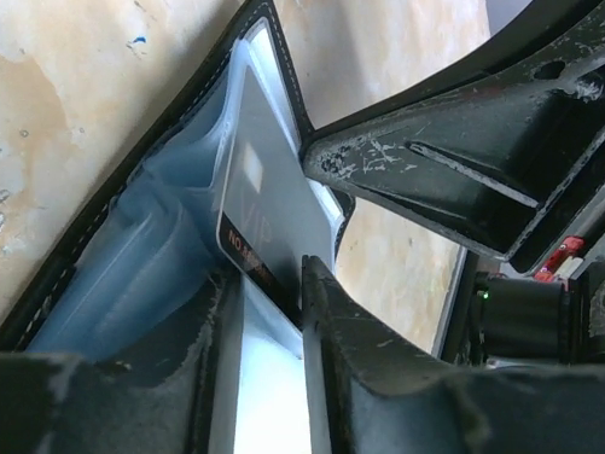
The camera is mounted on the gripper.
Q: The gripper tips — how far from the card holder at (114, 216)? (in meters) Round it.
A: 0.05 meters from the fingertips.
